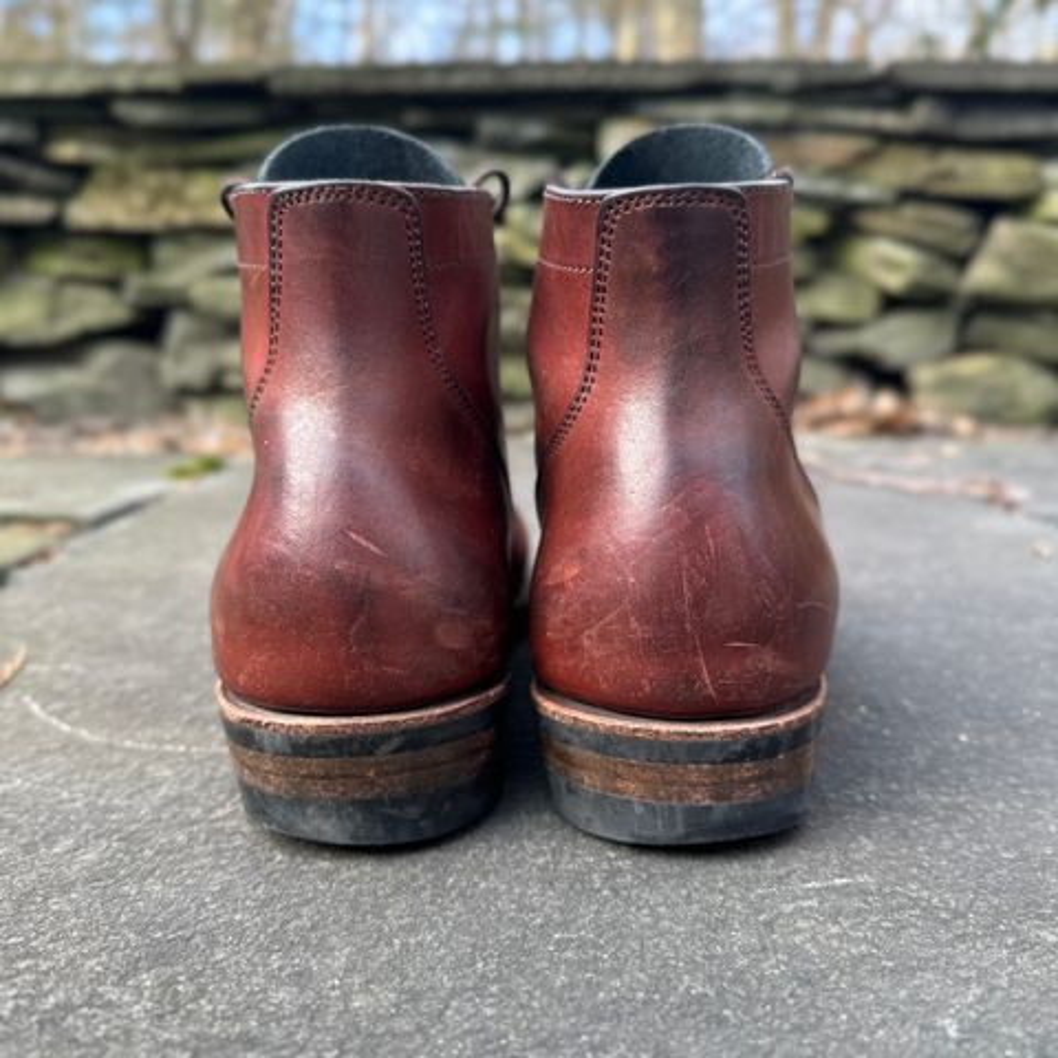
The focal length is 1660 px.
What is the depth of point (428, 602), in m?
0.421
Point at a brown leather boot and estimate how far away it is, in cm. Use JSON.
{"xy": [675, 497], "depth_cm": 41.8}
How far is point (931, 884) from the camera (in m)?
0.406
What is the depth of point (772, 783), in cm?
41.5
